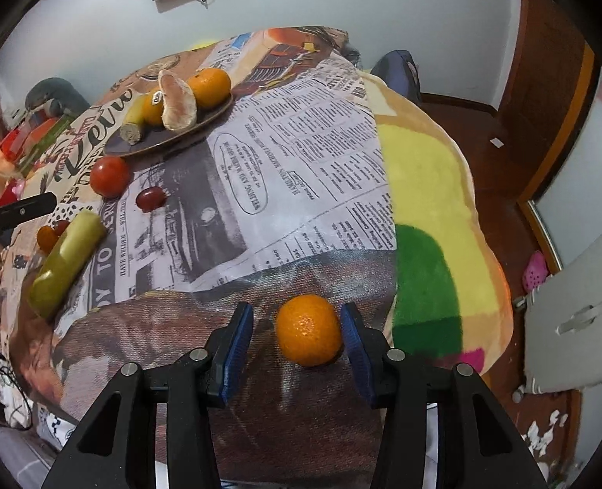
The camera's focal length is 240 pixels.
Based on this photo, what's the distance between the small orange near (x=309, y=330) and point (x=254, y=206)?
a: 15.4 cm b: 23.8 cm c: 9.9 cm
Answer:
c: 9.9 cm
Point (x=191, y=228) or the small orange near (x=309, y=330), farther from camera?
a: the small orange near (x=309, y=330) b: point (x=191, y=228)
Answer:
b: point (x=191, y=228)
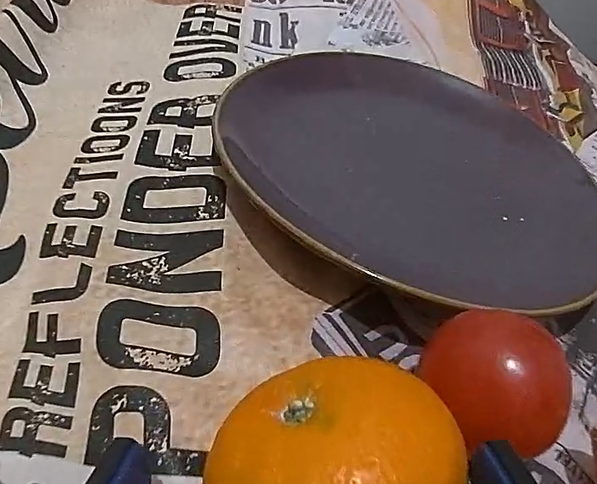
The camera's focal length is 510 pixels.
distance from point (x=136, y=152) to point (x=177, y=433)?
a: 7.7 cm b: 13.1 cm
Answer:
b: 13.1 cm
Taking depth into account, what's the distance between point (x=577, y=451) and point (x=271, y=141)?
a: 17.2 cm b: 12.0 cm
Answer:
a: 17.2 cm
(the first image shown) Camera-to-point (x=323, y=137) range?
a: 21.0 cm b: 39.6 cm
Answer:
a: 21.0 cm
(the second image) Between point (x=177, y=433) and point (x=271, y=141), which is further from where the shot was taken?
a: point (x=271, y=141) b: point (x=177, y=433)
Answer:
a: point (x=271, y=141)
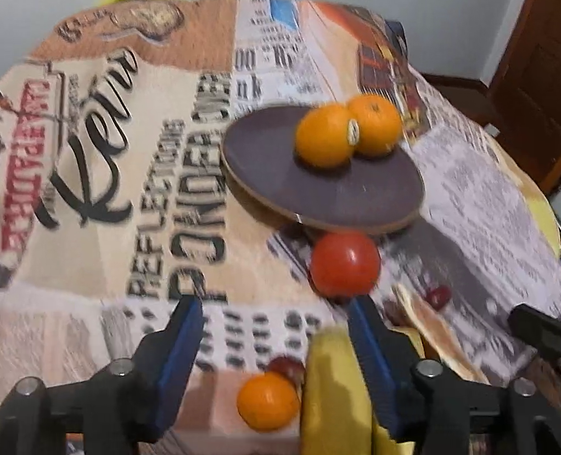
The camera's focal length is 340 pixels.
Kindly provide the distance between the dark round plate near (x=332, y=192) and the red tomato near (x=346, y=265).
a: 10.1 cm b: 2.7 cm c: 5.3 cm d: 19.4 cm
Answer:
a: 10.1 cm
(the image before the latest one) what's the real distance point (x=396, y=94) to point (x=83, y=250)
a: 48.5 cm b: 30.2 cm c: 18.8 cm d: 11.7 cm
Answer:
c: 18.8 cm
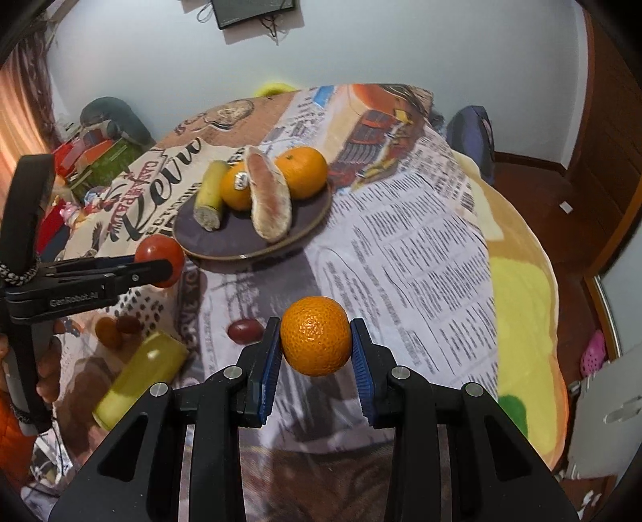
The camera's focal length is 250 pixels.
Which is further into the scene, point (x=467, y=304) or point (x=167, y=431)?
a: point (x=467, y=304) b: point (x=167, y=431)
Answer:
a: point (x=467, y=304)
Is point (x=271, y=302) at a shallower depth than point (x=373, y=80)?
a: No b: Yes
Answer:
b: Yes
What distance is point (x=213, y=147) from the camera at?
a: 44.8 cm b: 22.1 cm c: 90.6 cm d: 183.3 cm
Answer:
a: 44.8 cm
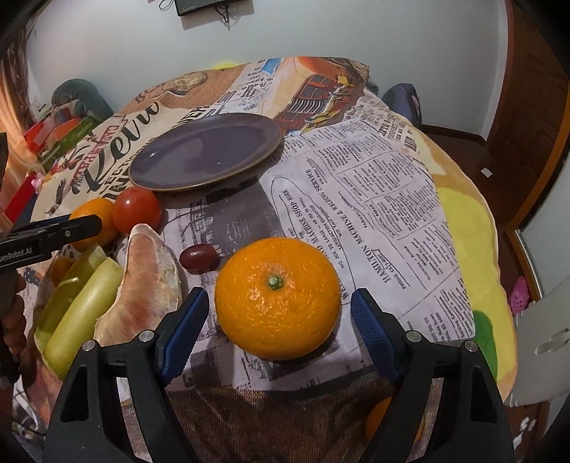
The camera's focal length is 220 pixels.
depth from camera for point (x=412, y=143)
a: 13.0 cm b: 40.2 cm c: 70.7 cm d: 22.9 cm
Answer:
d: 22.9 cm
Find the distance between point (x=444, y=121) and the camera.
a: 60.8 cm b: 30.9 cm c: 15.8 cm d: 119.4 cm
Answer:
d: 119.4 cm
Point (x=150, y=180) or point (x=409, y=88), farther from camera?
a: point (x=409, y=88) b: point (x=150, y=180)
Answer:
a: point (x=409, y=88)
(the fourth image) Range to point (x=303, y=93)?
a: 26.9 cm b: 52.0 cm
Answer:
b: 52.0 cm
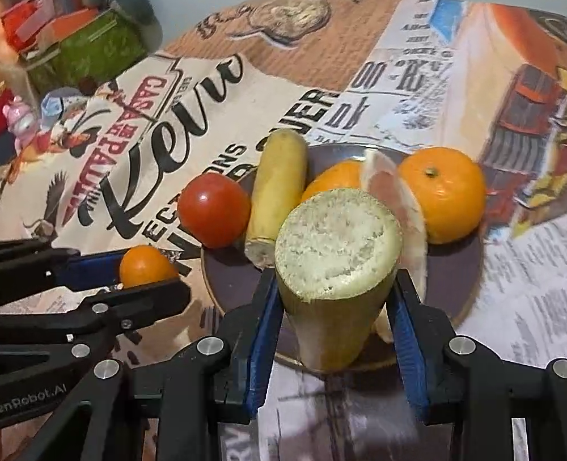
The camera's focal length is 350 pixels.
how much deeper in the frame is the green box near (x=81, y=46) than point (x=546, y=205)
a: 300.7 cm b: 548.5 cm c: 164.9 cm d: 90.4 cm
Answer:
d: 90.4 cm
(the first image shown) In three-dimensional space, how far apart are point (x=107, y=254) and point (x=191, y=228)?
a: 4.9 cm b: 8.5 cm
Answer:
b: 8.5 cm
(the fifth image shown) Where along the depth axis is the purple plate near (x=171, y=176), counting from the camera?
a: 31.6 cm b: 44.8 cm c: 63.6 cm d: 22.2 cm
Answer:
d: 22.2 cm
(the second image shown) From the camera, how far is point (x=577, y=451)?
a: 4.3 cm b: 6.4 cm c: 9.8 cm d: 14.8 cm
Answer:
d: 14.8 cm
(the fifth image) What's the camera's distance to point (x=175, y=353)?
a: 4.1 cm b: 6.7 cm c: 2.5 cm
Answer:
b: 6.7 cm
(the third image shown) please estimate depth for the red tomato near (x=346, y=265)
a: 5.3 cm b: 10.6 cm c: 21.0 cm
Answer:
c: 21.0 cm
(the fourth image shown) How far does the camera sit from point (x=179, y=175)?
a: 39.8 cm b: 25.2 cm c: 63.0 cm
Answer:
a: 39.8 cm
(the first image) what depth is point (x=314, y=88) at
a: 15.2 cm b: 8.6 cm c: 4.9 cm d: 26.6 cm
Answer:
d: 26.6 cm
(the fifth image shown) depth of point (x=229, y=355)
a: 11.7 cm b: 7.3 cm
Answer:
a: 11.7 cm
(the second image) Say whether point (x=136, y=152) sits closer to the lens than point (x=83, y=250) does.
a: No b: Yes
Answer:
a: No
